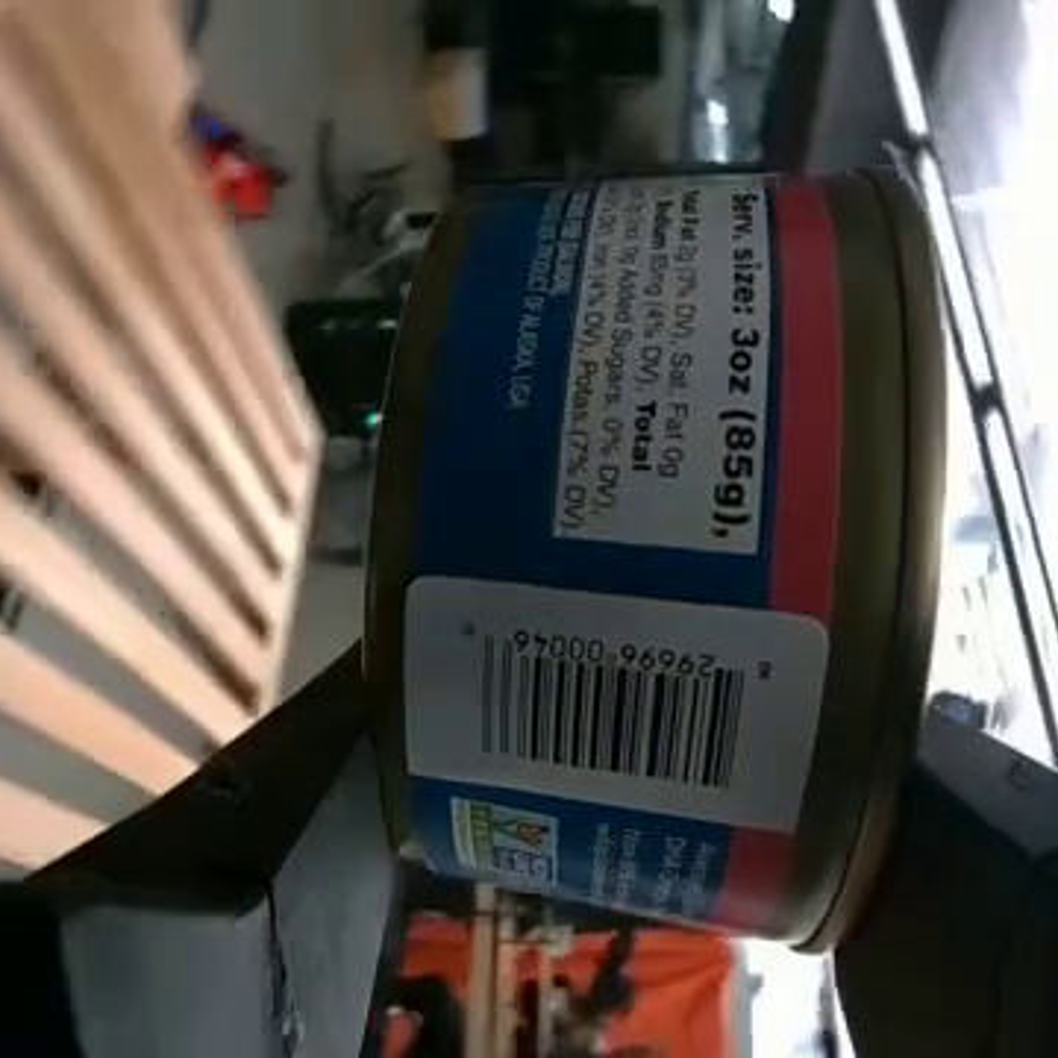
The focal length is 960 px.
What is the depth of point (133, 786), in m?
0.259
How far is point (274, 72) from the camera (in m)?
3.293
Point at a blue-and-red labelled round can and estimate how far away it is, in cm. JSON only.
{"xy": [656, 489], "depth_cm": 7.7}
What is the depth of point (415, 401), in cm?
8.3
